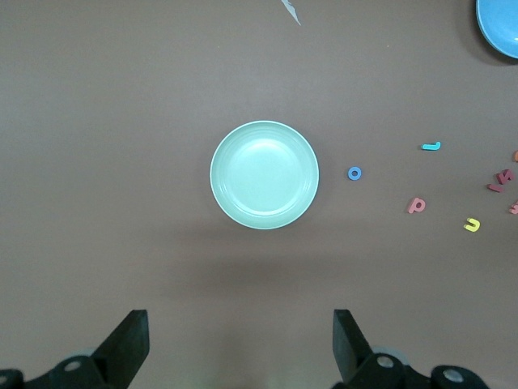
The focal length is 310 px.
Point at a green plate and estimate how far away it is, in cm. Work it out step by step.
Pixel: (265, 165)
Endpoints: (210, 175), (318, 175)
Size in the image = 318 − 210 = 108 px
True size ≈ 19.5 cm
Depth = focal length × true size ÷ size in the image = 310 × 19.5 ÷ 108 = 56.0 cm
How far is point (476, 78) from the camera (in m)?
0.56
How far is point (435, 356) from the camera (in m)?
0.65
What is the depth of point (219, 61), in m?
0.56
